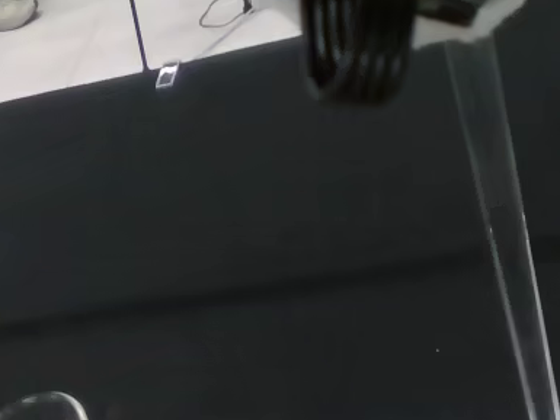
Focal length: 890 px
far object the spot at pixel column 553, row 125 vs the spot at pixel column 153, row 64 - The spot at pixel column 153, row 64
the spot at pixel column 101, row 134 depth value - 83.1 cm
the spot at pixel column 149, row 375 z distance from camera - 58.0 cm
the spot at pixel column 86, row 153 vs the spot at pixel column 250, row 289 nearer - The spot at pixel column 250, row 289
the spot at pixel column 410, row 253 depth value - 59.7 cm
